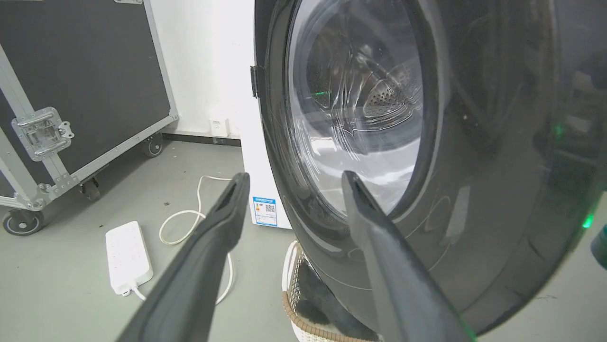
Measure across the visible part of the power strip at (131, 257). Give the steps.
Actual span: about 10.4 cm
Opposite edges: (108, 264), (147, 253)
Span in the image = sqrt((147 - 108)^2 + (264 - 253)^2) = 41 px
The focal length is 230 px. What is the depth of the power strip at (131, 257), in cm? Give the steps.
Distance from the camera = focal length * actual span / span in the image = 230 * 10.4 / 41 = 58.3 cm
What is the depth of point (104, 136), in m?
0.836
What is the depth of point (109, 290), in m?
0.582
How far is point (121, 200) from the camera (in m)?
0.890
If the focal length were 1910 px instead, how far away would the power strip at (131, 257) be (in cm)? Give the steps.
Distance from the camera = focal length * actual span / span in the image = 1910 * 10.4 / 41 = 484.5 cm
